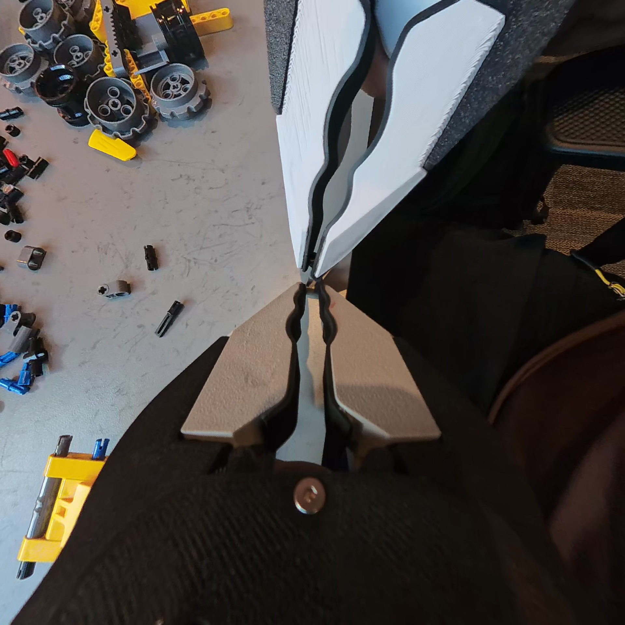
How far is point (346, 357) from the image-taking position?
8.6cm

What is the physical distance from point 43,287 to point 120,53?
0.169 meters

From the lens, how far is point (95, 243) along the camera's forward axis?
0.568 ft

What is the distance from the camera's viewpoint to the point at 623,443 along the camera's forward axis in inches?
5.31

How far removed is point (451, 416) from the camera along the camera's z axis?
6.8cm

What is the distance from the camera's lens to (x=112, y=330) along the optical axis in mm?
161

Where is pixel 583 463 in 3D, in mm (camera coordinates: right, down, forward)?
(151, 84, 146)

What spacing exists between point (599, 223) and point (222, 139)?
1.151 metres

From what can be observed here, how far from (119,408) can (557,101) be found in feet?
1.091

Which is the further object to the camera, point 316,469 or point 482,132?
point 482,132

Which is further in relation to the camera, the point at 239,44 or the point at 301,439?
the point at 239,44

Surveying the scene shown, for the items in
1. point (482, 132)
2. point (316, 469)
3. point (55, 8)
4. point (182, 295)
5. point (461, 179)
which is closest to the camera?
point (316, 469)

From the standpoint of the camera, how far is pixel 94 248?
6.80 inches

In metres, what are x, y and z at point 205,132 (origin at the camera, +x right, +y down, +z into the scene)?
(-0.075, -0.126, 0.184)

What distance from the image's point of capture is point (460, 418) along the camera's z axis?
0.068 metres

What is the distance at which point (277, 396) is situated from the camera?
73 millimetres

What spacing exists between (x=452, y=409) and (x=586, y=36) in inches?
8.33

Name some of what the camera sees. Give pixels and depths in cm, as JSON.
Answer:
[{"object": "grey table", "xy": [202, 210], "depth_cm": 17.2}]
